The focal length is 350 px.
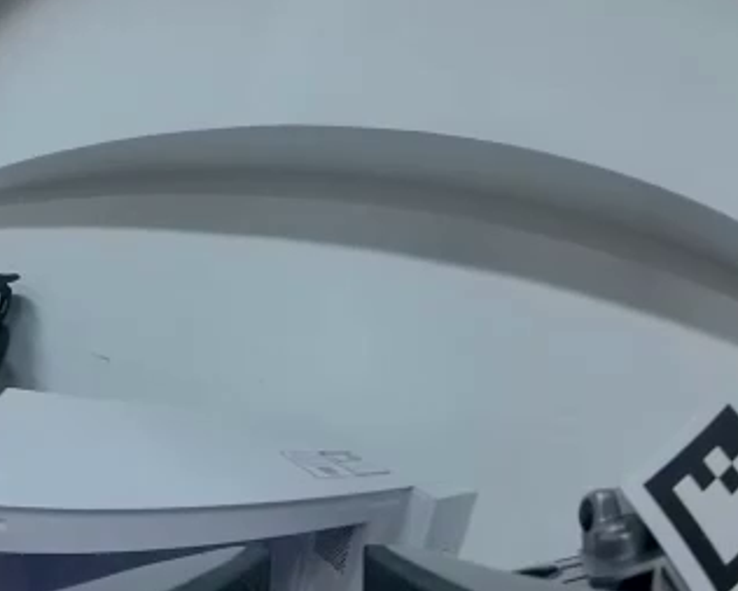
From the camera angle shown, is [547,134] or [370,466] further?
[547,134]

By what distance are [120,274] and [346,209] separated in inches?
24.17

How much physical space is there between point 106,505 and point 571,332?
73.1cm

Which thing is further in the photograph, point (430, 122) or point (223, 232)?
point (223, 232)

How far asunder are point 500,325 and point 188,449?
0.575 m

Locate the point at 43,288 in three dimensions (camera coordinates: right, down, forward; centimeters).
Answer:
(-100.9, -7.4, 85.3)

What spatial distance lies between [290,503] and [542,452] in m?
0.558

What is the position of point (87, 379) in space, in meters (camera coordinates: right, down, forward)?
(-0.754, 0.196, 0.753)

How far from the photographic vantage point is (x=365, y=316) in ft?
2.280

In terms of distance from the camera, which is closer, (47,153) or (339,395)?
(339,395)

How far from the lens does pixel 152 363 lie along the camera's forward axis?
73.4 centimetres

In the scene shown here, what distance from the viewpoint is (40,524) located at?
0.360 feet

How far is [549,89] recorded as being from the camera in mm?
579

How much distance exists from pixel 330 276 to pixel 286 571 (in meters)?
0.539

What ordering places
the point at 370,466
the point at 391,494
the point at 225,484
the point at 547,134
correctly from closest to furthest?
the point at 225,484, the point at 391,494, the point at 370,466, the point at 547,134

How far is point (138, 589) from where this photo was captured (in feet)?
0.178

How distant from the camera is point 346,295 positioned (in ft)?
2.331

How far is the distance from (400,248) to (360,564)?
573mm

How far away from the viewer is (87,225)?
87.3 cm

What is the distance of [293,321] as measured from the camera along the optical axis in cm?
71.2

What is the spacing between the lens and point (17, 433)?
0.180 metres

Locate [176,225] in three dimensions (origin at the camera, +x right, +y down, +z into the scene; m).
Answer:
(-0.471, -0.191, 0.814)

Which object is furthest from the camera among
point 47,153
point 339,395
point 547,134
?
point 47,153
